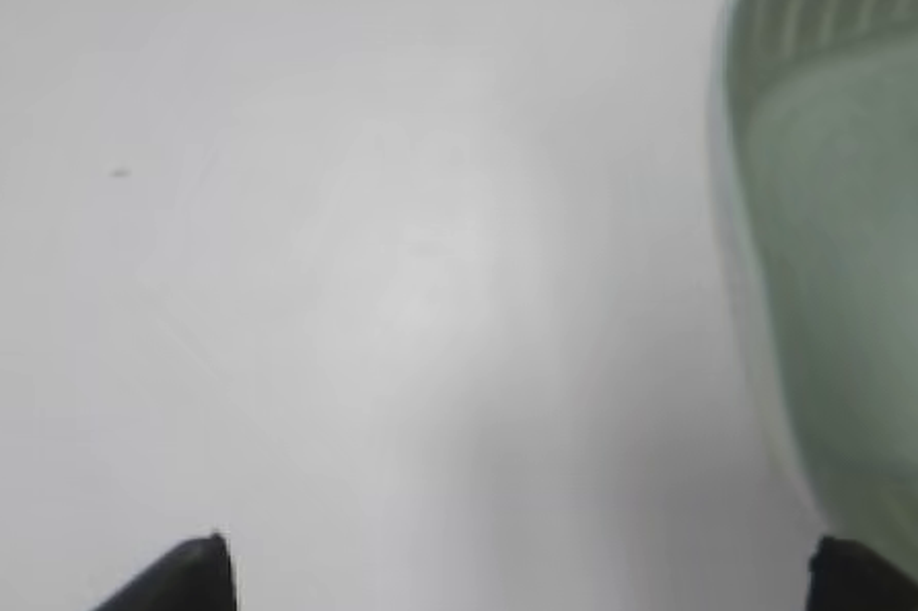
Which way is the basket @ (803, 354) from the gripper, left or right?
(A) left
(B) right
(B) right
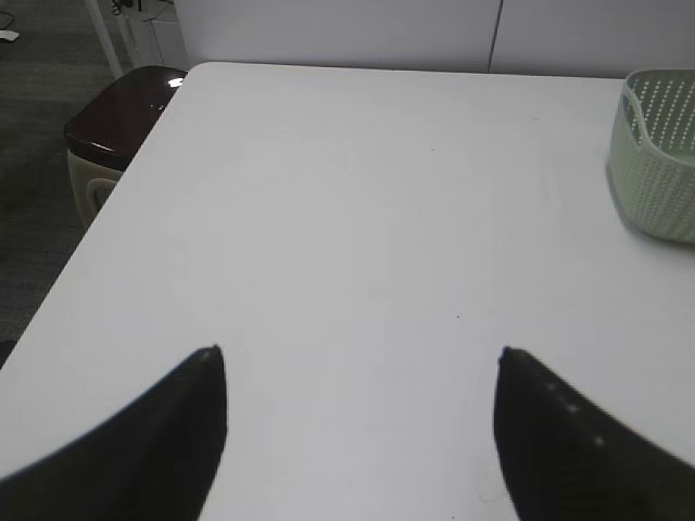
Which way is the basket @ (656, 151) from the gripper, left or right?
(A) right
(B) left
(A) right
